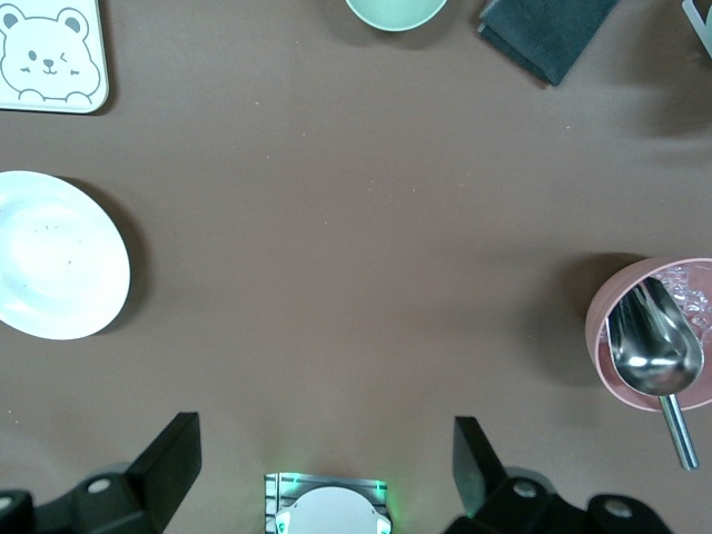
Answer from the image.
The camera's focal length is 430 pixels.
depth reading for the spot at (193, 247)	57.1cm
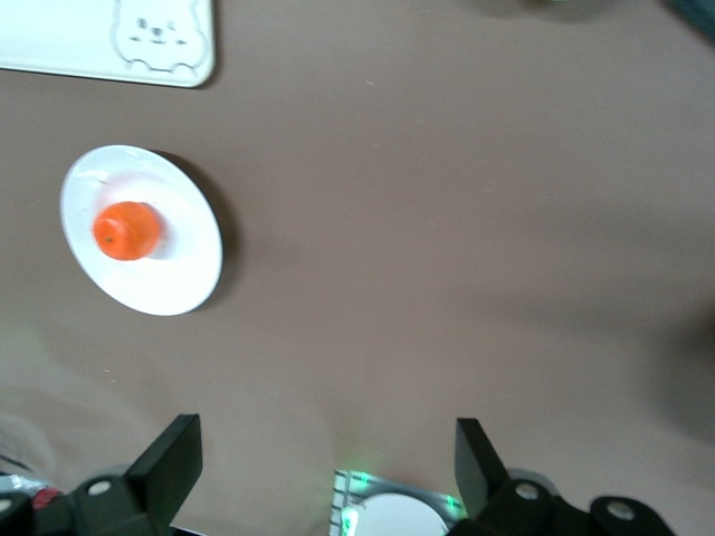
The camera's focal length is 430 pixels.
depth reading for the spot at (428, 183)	47.6cm
